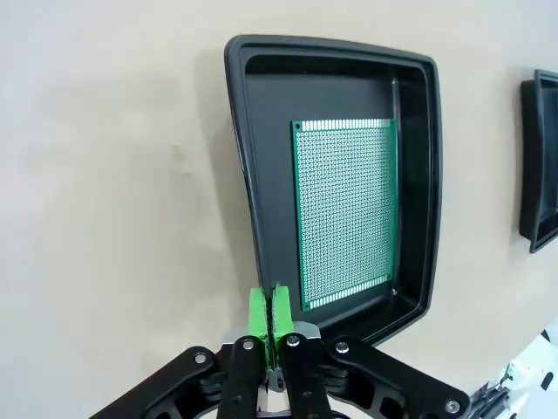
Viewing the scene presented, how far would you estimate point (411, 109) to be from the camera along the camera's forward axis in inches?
7.06

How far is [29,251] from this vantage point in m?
0.145

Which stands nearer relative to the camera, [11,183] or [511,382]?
[11,183]

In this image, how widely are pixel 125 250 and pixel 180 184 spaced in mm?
50

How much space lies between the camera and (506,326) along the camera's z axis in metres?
0.325

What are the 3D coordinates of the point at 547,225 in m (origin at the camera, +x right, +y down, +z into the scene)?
(0.327, 0.014, 0.282)

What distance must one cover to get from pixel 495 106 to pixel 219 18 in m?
0.239

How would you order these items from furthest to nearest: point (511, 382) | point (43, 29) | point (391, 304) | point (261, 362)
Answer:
point (511, 382)
point (391, 304)
point (43, 29)
point (261, 362)

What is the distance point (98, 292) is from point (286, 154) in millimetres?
137

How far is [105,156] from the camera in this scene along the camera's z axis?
0.149 m

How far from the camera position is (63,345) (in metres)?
0.164

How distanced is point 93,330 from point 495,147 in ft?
1.143

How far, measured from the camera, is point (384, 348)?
0.813 ft

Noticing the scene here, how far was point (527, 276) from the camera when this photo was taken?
31.1 centimetres

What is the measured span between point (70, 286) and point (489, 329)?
16.75 inches

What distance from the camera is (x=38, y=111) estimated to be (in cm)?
13.0

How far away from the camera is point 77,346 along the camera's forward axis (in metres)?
0.167

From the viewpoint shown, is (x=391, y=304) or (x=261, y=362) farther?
(x=391, y=304)

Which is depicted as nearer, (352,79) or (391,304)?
(352,79)

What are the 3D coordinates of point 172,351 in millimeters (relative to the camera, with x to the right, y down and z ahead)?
(-71, 91, 189)

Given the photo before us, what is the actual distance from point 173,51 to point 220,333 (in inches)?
6.81

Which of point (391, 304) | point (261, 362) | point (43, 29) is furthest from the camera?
point (391, 304)

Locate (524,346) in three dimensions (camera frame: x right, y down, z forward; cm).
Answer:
(41.4, 22.3, 37.8)
